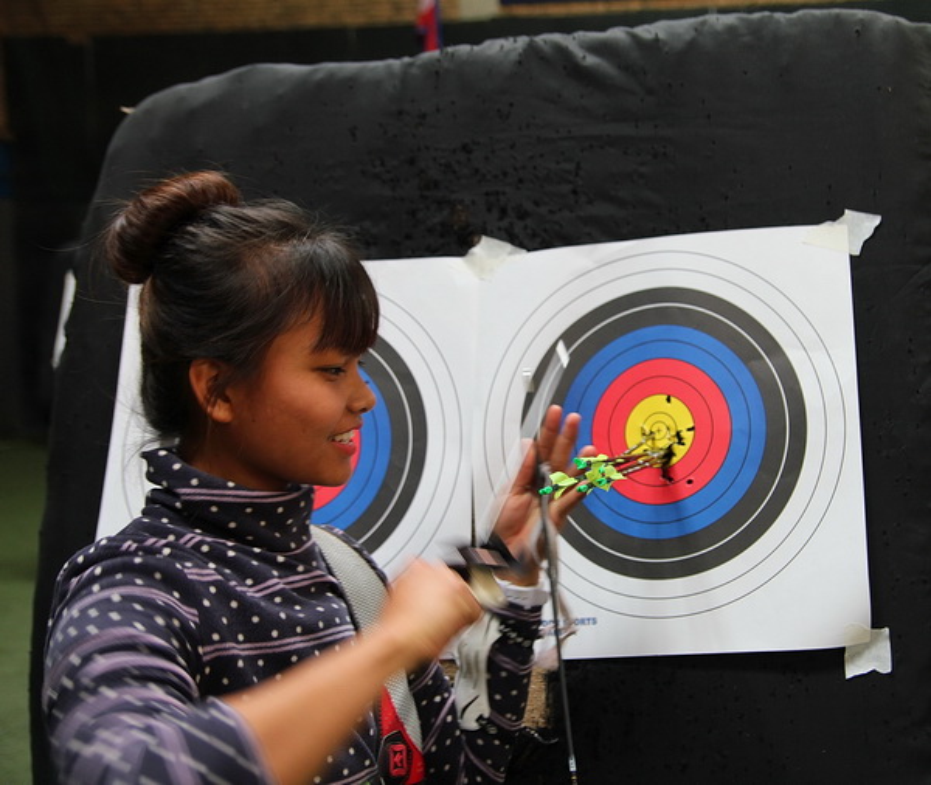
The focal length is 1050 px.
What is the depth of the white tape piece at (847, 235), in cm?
114.3
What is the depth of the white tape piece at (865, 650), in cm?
107.9
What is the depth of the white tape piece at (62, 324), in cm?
148.9
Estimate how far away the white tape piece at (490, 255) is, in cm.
128.6
